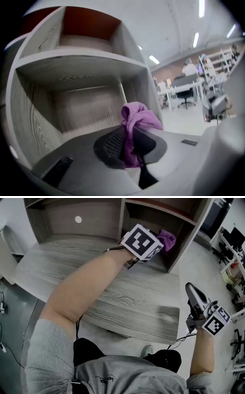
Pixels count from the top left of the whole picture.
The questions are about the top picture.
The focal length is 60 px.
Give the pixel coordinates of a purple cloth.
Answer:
[139, 116]

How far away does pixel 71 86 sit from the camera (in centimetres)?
13.5
